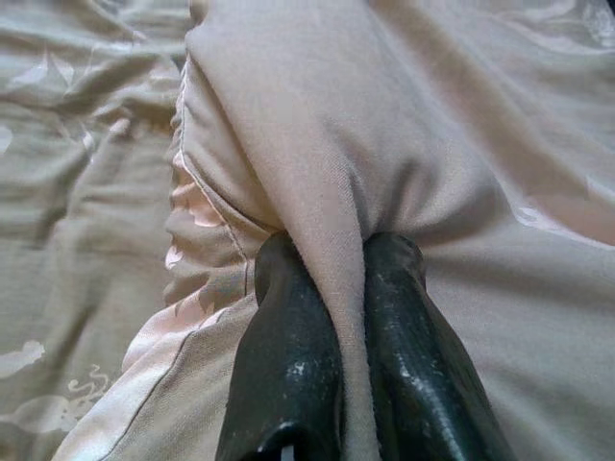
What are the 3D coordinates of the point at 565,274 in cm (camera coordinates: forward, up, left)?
(10.8, -1.2, -7.2)

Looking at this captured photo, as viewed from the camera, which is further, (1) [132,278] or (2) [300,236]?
(1) [132,278]

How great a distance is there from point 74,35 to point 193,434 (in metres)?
0.36

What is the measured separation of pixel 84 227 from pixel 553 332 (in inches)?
11.57

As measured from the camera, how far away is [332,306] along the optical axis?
6.4cm

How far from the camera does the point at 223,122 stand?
11.2 centimetres

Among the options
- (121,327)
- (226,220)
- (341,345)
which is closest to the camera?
(341,345)

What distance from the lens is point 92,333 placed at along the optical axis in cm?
25.9

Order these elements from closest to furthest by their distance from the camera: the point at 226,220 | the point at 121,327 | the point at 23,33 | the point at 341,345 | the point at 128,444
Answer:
the point at 341,345, the point at 128,444, the point at 226,220, the point at 121,327, the point at 23,33

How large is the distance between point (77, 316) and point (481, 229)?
26.3 cm

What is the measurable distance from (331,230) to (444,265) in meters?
0.05

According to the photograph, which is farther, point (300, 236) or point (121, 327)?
point (121, 327)

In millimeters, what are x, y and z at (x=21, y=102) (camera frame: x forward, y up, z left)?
(297, 100, 225)

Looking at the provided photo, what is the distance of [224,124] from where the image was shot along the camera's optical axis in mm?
111

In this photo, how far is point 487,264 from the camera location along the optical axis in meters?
0.11

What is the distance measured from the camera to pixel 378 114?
0.10m

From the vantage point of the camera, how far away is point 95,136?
0.31 metres

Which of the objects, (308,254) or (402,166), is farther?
(402,166)

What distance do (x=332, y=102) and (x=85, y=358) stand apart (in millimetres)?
250

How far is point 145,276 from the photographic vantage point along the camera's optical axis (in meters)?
0.28

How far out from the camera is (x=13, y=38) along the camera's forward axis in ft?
1.02

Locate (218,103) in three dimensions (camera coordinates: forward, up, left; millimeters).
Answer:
(111, 37, 26)

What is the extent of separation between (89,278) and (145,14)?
25.1 centimetres
